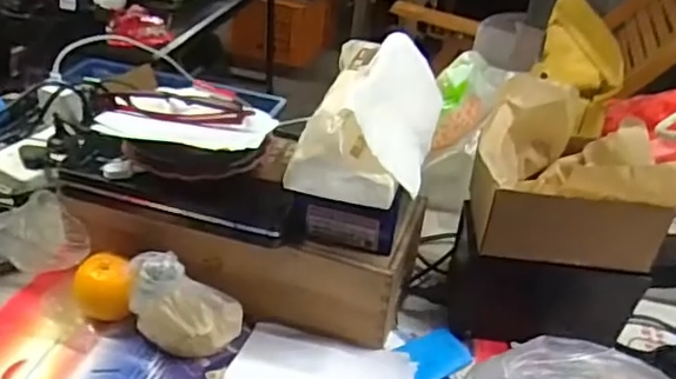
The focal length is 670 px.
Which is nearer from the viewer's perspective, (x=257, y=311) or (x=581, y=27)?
(x=257, y=311)

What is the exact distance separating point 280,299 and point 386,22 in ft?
7.526

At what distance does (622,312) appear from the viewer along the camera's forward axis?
23.60 inches

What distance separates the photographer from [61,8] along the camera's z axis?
1557mm

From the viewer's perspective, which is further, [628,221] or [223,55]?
[223,55]

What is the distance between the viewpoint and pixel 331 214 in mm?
573

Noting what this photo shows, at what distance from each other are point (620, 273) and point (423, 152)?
0.202m

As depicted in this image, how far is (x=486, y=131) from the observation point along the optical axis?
0.571m

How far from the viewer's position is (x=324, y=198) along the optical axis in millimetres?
541

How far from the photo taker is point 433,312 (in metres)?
0.667

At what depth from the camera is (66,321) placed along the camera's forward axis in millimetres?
605

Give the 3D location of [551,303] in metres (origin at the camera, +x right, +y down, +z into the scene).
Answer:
(0.195, 0.104, 0.608)

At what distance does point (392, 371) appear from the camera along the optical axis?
1.911 ft

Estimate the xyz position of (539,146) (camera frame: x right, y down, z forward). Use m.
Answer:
(0.192, -0.041, 0.632)

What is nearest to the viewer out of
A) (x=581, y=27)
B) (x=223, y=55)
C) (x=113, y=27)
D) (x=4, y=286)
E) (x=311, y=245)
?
(x=311, y=245)

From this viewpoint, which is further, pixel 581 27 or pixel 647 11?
pixel 647 11

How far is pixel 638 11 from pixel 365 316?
1.455 meters

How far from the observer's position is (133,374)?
22.29 inches

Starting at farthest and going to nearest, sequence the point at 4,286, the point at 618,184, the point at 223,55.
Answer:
the point at 223,55 > the point at 4,286 > the point at 618,184

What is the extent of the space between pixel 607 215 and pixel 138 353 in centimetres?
41.9

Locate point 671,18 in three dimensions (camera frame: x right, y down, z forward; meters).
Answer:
(0.749, -0.385, 1.492)
